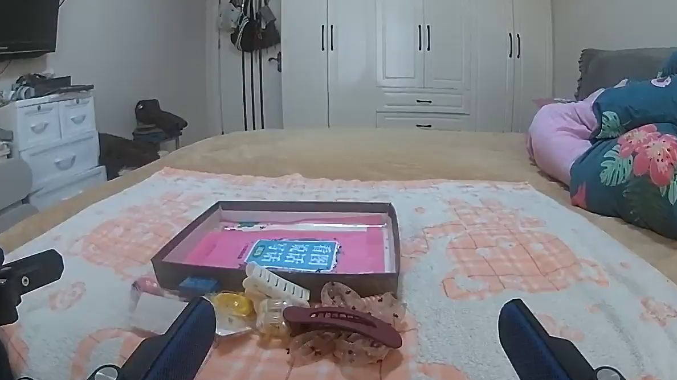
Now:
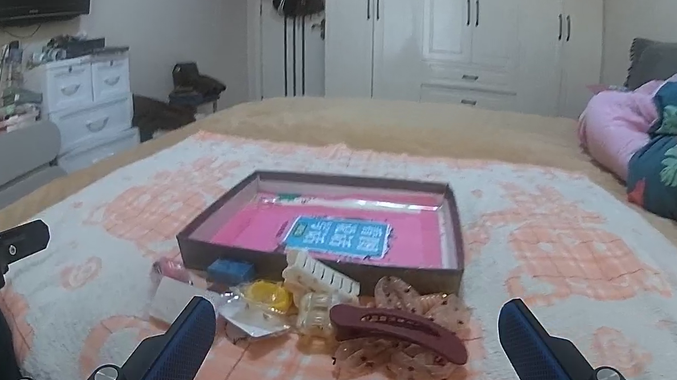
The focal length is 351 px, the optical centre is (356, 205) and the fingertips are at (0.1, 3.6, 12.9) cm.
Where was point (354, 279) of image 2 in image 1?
[305, 287]
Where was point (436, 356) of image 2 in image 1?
[373, 342]
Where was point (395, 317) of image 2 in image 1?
[338, 313]
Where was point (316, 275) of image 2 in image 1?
[271, 284]
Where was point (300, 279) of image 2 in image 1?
[257, 287]
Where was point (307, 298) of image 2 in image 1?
[264, 303]
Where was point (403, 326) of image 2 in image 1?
[345, 319]
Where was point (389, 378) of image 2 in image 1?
[335, 362]
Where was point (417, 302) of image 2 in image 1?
[359, 302]
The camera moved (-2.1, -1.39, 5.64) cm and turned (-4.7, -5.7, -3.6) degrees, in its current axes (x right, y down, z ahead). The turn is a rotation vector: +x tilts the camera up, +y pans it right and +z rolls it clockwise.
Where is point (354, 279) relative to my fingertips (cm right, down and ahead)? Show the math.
In image 1: (305, 287)
Lens distortion: too large to triangulate
Estimated depth: about 32.0 cm
Right of the camera = (x - centre x) * depth / focal length = (354 - 356) * 32.0 / 351 = -0.2 cm
Down from the camera = (y - centre y) * depth / focal length = (279 - 205) * 32.0 / 351 = 6.7 cm
From the fingertips = (right, down, depth) - fingertips = (-0.2, 6.7, 32.0) - (0.1, 3.6, 12.9) = (-0.3, 3.1, 19.1) cm
Between the fingers? no
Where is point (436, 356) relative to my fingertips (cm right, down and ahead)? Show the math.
In image 1: (373, 342)
Lens distortion: too large to triangulate
Estimated depth: about 22.3 cm
Right of the camera: about 5.5 cm
Down from the camera: about 10.5 cm
From the fingertips = (right, down, depth) - fingertips = (5.5, 10.5, 22.3) - (0.1, 3.6, 12.9) = (5.4, 6.9, 9.4) cm
Between the fingers? no
